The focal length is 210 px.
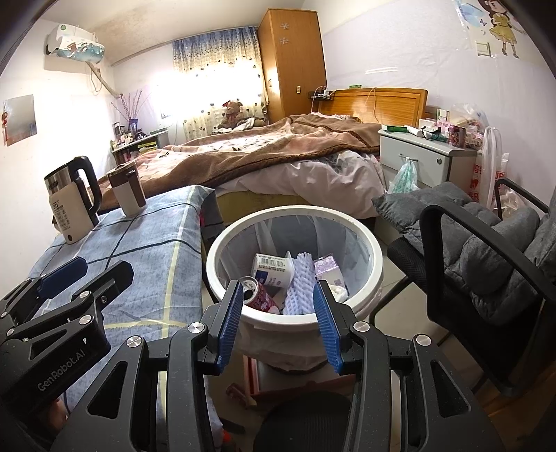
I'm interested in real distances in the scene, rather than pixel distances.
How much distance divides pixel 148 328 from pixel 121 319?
5.0cm

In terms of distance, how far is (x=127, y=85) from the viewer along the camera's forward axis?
6.185ft

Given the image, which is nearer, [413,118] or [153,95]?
[413,118]

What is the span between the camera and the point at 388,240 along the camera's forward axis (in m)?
1.004

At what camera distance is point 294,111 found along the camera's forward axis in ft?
6.658

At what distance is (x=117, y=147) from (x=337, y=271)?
2978mm

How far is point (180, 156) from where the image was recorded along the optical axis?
4.581 ft

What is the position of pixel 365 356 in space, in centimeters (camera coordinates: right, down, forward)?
(3.1, 4.2, 6.1)

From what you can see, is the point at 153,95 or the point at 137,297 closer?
the point at 137,297

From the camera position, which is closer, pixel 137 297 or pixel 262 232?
pixel 137 297

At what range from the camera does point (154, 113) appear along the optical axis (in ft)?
7.415

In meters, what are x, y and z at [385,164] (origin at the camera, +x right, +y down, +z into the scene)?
(0.500, -0.320, 0.853)

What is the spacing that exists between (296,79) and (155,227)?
225.0 cm

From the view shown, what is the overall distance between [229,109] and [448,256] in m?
2.905

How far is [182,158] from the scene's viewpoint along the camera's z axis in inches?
52.95

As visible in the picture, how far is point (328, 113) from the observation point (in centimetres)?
187.4

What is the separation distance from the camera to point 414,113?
0.895 m
